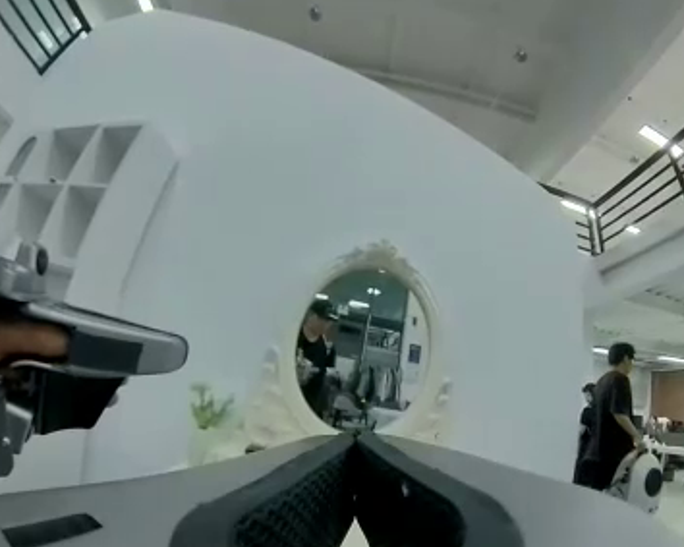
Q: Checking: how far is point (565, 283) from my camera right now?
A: It's roughly 1040mm from the lens.
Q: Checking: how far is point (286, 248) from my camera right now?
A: It's roughly 1036mm from the lens.
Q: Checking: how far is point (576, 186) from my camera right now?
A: It's roughly 4321mm from the lens.
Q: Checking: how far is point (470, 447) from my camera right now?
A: It's roughly 808mm from the lens.
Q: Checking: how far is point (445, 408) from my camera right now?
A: It's roughly 844mm from the lens.
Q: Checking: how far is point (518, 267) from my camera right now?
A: It's roughly 1039mm from the lens.
